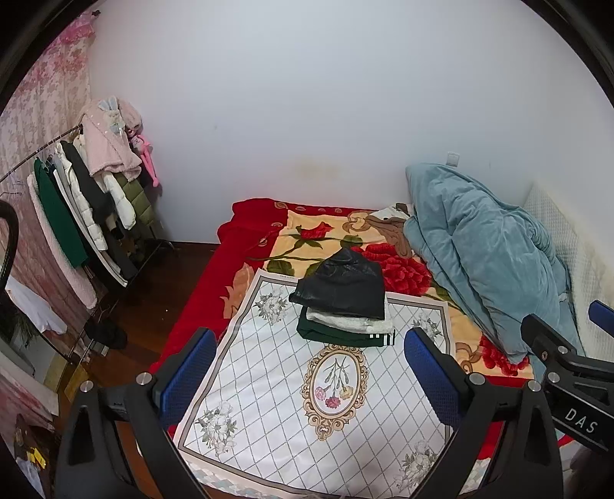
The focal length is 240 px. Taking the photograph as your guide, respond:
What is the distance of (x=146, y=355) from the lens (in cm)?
109.4

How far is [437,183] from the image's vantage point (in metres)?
1.00

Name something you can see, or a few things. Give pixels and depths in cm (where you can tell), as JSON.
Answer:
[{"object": "clothes rack", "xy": [85, 207]}, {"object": "dark wooden floor", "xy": [154, 299], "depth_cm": 141.1}, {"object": "white flower-patterned cloth", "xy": [269, 399], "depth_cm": 61.1}]

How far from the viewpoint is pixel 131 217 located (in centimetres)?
115.5

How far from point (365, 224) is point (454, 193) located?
0.54 metres

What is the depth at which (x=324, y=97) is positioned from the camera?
3.337 ft

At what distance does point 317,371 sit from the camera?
68.1cm

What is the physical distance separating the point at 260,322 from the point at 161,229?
62.53 inches

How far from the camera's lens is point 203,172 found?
139.9 centimetres

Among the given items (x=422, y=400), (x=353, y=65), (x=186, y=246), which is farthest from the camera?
(x=186, y=246)

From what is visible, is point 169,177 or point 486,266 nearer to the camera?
point 486,266

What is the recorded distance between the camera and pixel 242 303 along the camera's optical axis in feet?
2.82

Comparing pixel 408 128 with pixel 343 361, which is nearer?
pixel 343 361

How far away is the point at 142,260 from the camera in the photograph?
5.341 ft

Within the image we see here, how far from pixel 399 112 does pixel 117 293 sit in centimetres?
219.1

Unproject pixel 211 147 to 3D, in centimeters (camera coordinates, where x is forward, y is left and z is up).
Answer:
(127.7, 62.5, 71.3)

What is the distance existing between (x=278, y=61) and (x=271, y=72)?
3.02 inches

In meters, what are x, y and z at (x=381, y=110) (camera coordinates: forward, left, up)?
(1.012, -0.372, 0.783)
